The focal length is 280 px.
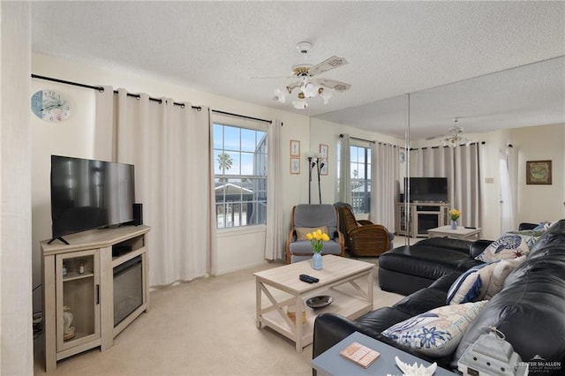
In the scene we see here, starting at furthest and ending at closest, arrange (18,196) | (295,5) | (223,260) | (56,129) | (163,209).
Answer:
(223,260) > (163,209) > (56,129) > (295,5) > (18,196)

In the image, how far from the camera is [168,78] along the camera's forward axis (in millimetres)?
3252

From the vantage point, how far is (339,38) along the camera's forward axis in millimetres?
2332

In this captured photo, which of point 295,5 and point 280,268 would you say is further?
point 280,268

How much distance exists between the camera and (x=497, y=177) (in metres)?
3.26

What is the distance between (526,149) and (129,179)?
14.0 ft

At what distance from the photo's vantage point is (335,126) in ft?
16.0

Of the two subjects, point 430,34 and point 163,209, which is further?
point 163,209

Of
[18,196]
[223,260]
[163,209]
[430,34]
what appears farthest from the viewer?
[223,260]

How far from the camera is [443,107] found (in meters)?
3.62

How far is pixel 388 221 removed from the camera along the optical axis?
4.22 metres

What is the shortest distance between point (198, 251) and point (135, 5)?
8.85 ft

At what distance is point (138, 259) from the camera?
8.83 ft

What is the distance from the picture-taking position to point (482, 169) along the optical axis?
11.1 feet

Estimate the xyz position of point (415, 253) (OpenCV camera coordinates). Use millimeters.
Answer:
(1477, 731, 3094)

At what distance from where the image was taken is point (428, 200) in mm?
3783

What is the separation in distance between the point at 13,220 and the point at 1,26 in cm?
95

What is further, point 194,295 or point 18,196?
point 194,295

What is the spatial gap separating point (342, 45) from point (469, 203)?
255 centimetres

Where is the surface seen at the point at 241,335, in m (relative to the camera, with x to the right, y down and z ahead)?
(-0.34, 1.24, 2.34)

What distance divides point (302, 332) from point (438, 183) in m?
2.73

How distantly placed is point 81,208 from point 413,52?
3207 mm

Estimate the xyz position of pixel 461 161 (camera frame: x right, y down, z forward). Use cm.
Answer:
(224, -33, 349)
